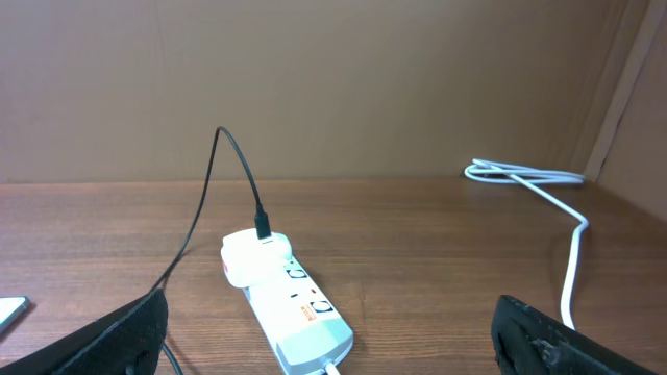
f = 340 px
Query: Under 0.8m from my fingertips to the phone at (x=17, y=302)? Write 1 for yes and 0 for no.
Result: 1
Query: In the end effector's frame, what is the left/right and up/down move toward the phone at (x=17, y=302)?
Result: left 0.318m, down 0.177m
